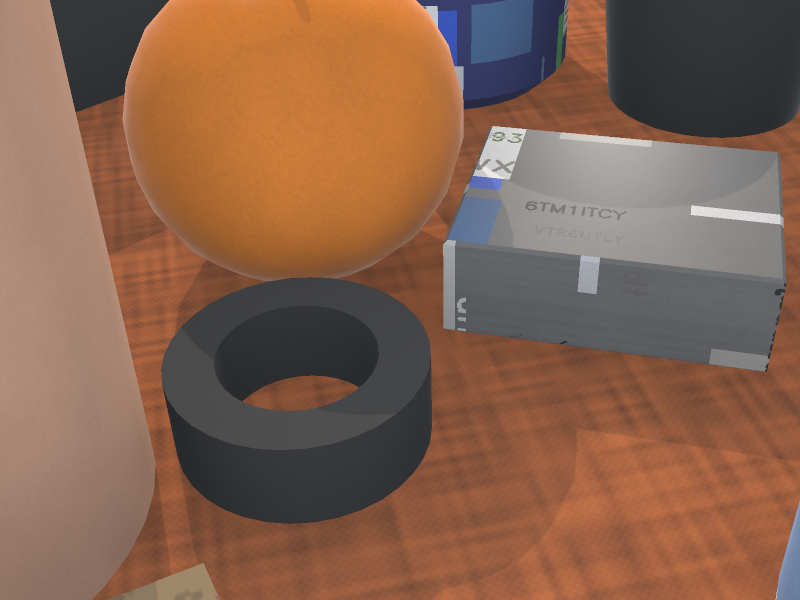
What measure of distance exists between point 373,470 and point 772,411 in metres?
0.084

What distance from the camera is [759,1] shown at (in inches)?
11.20

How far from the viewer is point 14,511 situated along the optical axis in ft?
0.542

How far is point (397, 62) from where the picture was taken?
22.3cm

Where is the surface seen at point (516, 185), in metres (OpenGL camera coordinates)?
(0.027, 0.026, -0.248)

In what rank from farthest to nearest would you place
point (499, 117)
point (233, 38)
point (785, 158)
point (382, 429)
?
point (499, 117), point (785, 158), point (233, 38), point (382, 429)

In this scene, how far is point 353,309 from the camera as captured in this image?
0.221 m

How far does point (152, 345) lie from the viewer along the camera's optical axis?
24.4 cm

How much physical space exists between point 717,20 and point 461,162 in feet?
0.258

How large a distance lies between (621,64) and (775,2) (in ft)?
0.160

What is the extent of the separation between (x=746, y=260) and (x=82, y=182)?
132 mm

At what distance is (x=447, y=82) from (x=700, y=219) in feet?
0.205

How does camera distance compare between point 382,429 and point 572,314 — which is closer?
point 382,429

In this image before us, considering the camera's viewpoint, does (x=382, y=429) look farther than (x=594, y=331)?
No

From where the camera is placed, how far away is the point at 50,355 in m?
0.162

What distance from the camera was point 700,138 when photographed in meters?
0.314

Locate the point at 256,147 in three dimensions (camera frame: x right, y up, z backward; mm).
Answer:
(-29, 30, -216)

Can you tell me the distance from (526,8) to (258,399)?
15.2 centimetres

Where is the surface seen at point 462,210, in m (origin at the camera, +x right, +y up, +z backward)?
(0.014, 0.020, -0.240)

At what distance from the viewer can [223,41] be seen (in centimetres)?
21.7

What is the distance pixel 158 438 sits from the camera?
0.220 m

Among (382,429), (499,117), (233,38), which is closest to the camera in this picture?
(382,429)
